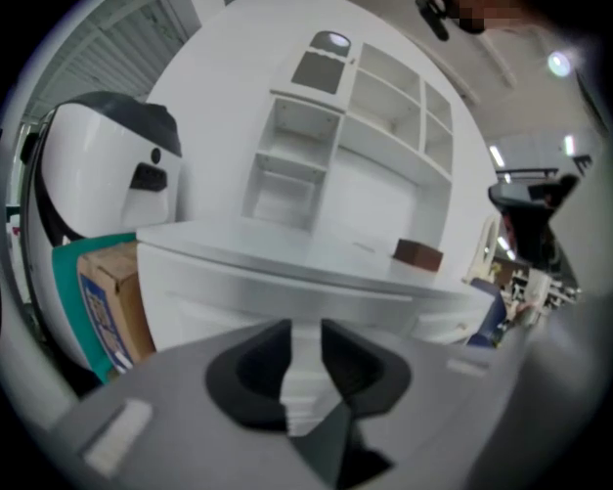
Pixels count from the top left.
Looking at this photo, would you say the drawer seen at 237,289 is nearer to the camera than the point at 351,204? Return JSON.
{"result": true}
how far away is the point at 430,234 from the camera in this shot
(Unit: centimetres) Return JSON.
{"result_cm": 69.6}
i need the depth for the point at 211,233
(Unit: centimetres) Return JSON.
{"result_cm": 19.6}
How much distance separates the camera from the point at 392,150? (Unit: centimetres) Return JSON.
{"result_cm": 56.3}
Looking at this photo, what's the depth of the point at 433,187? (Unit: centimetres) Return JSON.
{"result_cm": 69.7}
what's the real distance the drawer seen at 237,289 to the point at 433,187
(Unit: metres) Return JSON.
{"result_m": 1.082}
